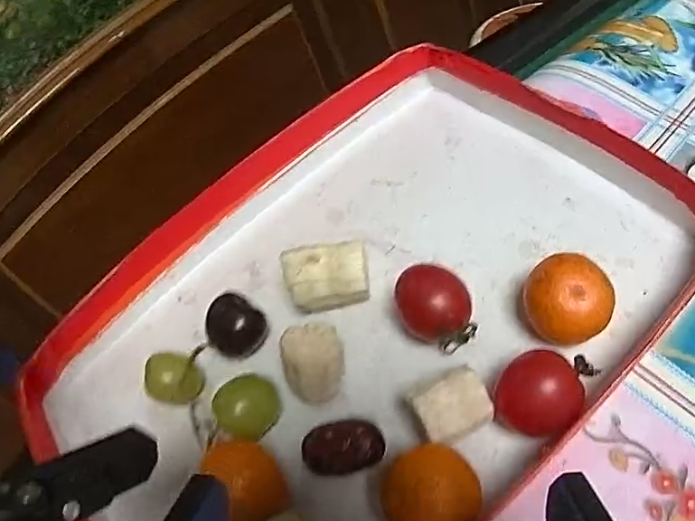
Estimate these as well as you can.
Suppose a tracker confused the two and placed the dark date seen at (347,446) at the cherry tomato seen at (538,396)'s location. In the image, is its error toward the right or left? right
A person stands opposite the camera, facing it. Is 'reach right from the cherry tomato seen at (538,396)' the right advice for getting the dark date? yes
